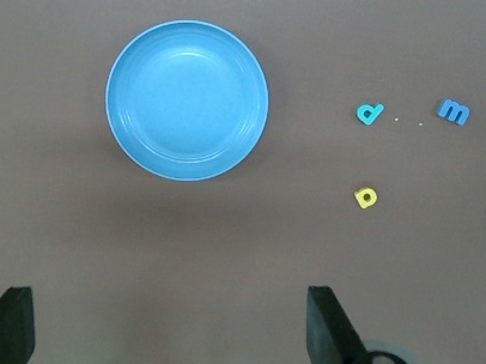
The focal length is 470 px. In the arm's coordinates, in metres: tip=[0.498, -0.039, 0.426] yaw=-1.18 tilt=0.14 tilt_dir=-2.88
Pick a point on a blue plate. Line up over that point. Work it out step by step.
Blue plate: pixel (188, 98)
Going straight down, the gripper lands at: (198, 95)
Gap right in the picture ~ -0.013 m
Gap up in the picture ~ -0.005 m
Picture right, in the arm's axes = (cos(yaw), sin(yaw)) = (cos(-1.18), sin(-1.18)) = (0.381, -0.925)
Picture up, in the arm's axes = (-sin(yaw), cos(yaw)) = (0.925, 0.381)
Move = gap right * picture right + gap up * picture up = -0.013 * (0.381, -0.925) + (-0.005) * (0.925, 0.381) = (-0.010, 0.010) m
Goal = tip + move = (0.498, -0.039) + (-0.010, 0.010) = (0.488, -0.029) m
Distance to move = sqrt((-0.010)**2 + 0.010**2) = 0.014 m
Already lined up (within 0.02 m)? 0.014 < 0.02, so yes
